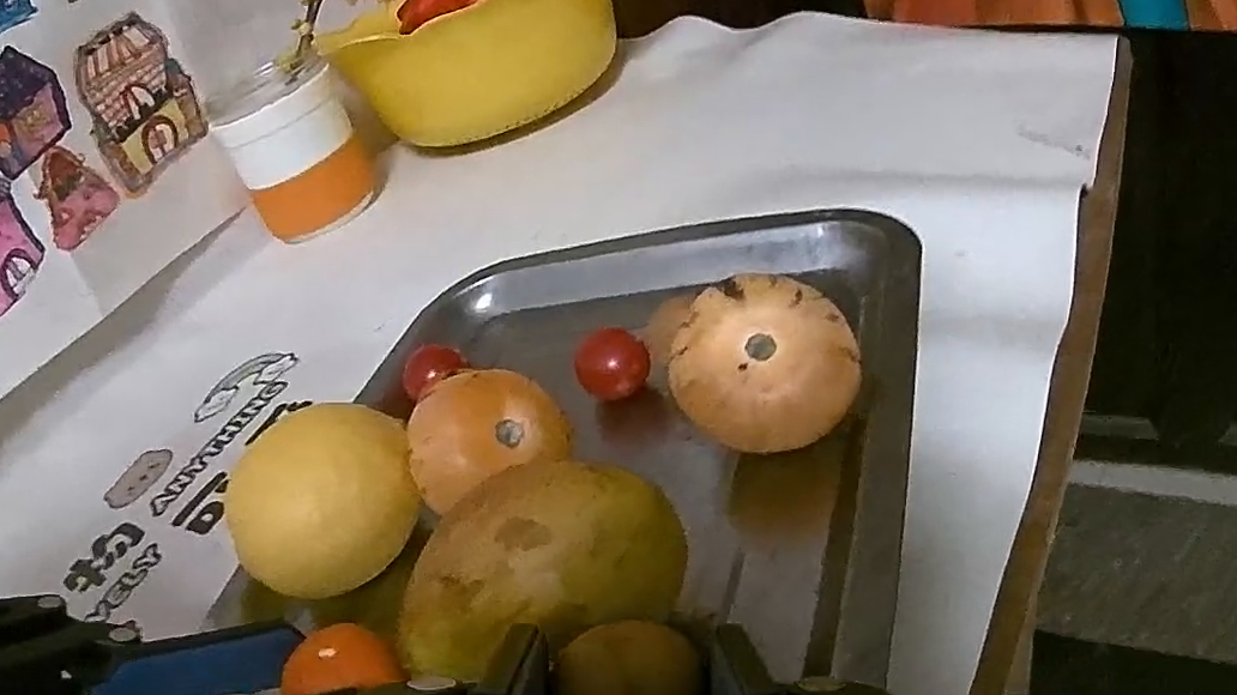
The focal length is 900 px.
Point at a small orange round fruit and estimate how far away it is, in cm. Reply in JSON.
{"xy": [480, 425], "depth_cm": 24.5}
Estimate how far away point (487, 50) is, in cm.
48.4
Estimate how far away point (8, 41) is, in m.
0.37
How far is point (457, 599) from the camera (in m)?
0.18
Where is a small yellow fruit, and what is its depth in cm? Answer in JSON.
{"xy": [319, 507], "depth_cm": 23.7}
